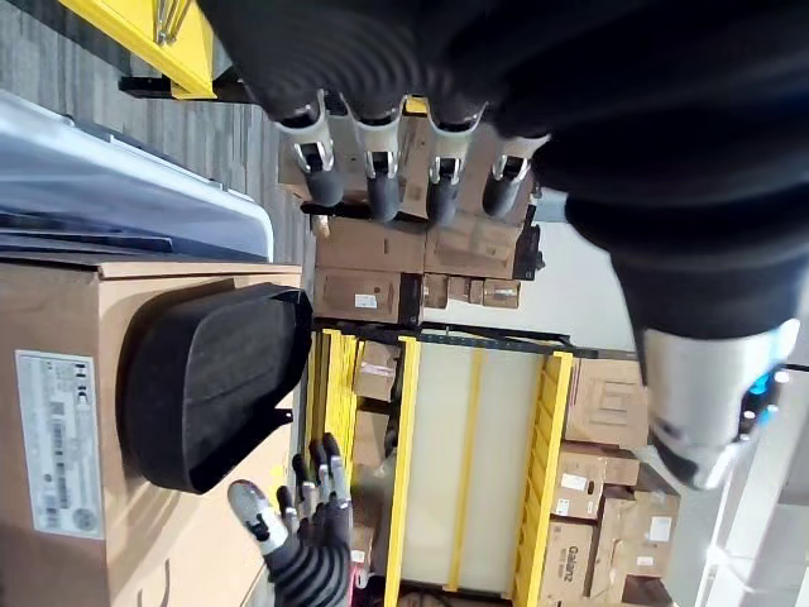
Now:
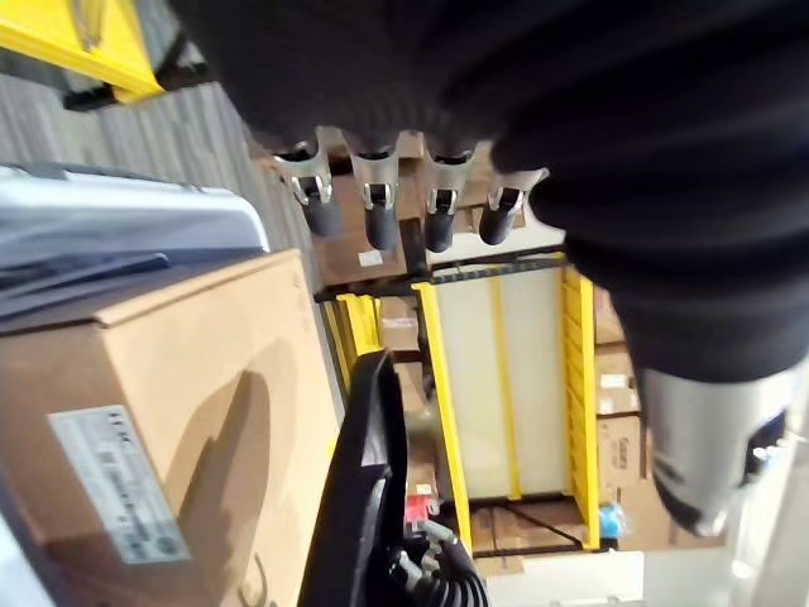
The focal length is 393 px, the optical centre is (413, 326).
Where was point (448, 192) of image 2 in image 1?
moved
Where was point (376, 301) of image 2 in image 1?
[360, 343]
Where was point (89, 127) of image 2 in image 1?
[136, 109]
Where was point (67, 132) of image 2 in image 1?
[114, 108]
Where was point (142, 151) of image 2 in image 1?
[179, 145]
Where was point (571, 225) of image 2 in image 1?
moved
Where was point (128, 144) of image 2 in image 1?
[168, 136]
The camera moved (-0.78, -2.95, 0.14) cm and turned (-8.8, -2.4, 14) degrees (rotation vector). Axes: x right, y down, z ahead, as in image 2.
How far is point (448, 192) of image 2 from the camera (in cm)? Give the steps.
Same point in image 1: it moved, so can't triangulate
Estimated depth ≈ 18.6 cm
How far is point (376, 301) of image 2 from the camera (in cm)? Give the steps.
Same point in image 1: (360, 343)
Lens distortion: small
Corrected for the turn = (360, 343) rotated by (8.8, 2.4, -14) degrees = (375, 293)
Disparity in y = 293 - 301 = -8 px, too small to triangulate
Estimated depth ≈ 179.2 cm
